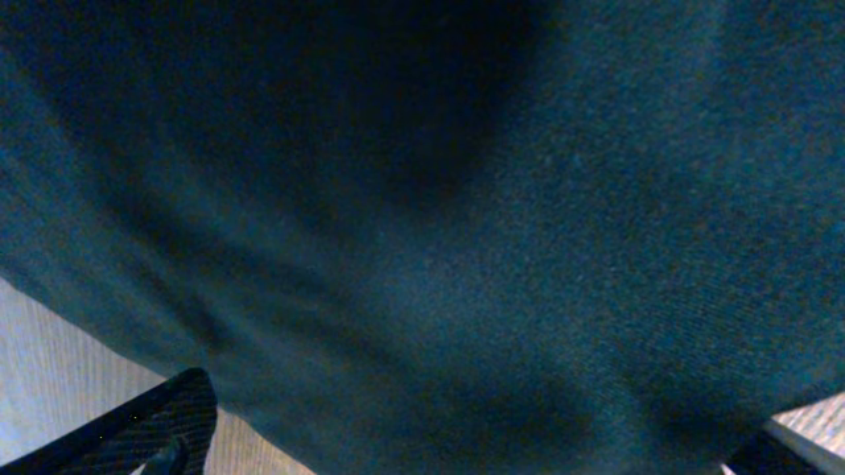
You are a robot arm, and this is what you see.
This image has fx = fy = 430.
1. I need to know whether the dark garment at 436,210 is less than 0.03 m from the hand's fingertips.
No.
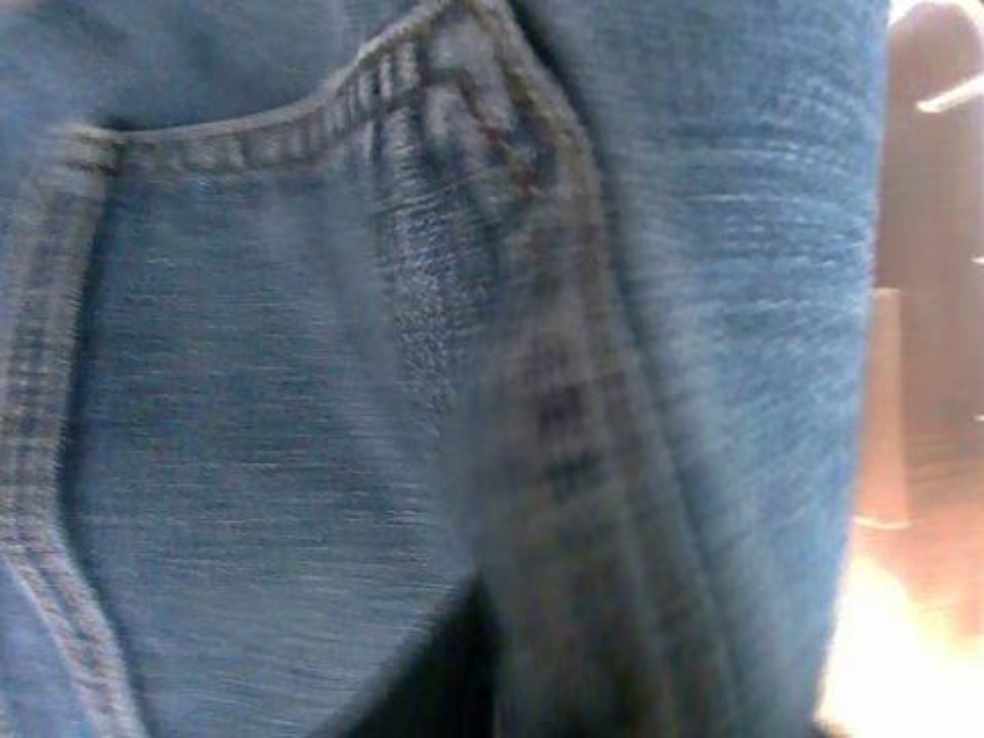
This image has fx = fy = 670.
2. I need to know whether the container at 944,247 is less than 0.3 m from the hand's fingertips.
Yes.
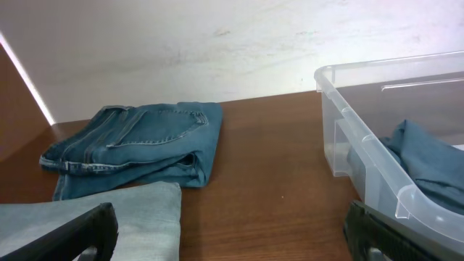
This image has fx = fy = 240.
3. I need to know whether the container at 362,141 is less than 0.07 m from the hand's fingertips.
No.
